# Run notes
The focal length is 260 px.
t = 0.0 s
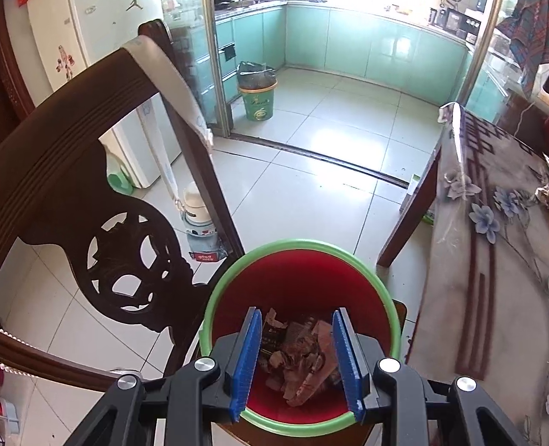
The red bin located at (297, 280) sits 0.401 m from the camera.
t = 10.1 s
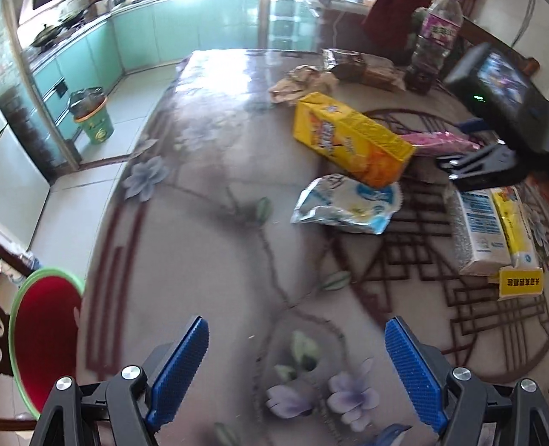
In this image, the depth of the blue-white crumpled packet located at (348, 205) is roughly 0.252 m.
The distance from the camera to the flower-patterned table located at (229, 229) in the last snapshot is 0.242 m.
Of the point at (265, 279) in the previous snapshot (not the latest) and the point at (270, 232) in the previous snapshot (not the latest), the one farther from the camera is the point at (270, 232) in the previous snapshot (not the latest).
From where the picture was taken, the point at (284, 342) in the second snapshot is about 0.188 m away.
